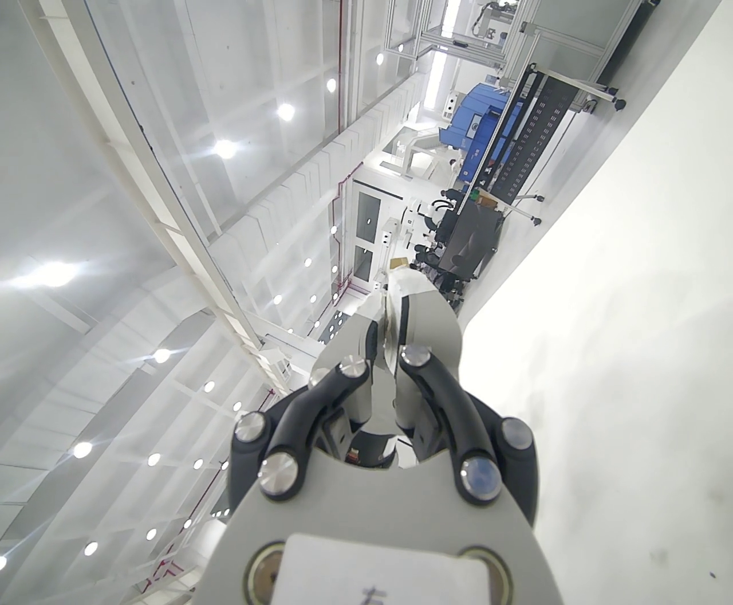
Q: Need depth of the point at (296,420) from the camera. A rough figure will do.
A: Around 8 cm.
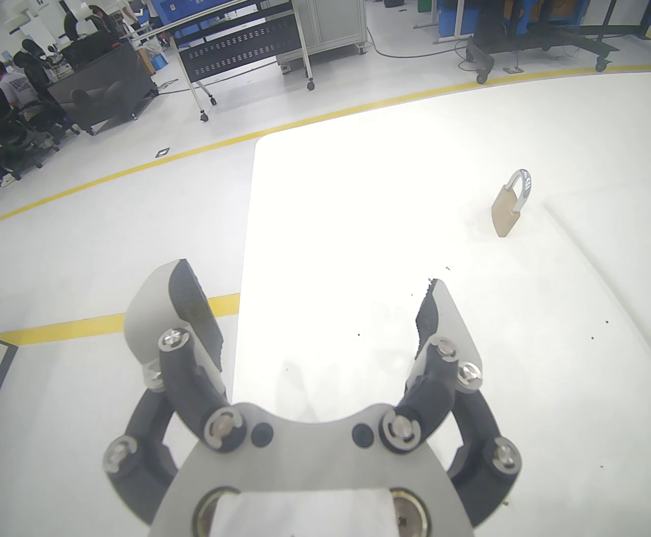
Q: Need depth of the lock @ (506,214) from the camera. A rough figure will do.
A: Around 24 cm.
